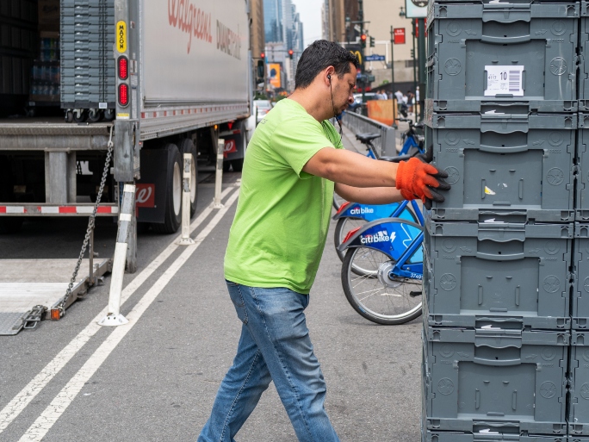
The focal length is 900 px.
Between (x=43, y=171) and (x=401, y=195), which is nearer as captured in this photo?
(x=401, y=195)

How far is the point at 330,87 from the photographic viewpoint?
3857mm

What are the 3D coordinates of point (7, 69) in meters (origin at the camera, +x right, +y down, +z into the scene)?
(-4.28, -2.26, 13.31)

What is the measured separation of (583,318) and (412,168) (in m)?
0.81

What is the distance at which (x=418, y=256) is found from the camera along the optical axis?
7.39 m

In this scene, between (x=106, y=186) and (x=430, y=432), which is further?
(x=106, y=186)

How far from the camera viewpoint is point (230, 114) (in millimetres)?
19028

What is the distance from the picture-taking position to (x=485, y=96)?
3213mm

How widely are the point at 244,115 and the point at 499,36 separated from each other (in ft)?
65.0

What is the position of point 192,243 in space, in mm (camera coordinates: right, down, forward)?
(-1287, 279, 11398)

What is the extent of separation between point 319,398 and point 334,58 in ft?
4.78

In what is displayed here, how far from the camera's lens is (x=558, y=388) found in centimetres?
331

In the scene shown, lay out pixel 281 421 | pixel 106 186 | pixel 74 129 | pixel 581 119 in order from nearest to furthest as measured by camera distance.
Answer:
pixel 581 119 → pixel 281 421 → pixel 74 129 → pixel 106 186

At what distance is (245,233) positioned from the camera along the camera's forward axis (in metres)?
3.95

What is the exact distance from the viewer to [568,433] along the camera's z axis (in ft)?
10.9

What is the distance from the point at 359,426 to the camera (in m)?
5.12

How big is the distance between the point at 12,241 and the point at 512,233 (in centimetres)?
940

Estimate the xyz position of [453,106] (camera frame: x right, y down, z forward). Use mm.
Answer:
(568, -410, 3213)

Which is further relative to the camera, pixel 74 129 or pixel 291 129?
pixel 74 129

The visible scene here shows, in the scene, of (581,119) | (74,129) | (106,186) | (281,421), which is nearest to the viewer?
(581,119)

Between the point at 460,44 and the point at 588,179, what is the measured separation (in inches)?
26.1

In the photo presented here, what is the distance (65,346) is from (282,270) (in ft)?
11.0

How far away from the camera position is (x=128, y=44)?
895 cm
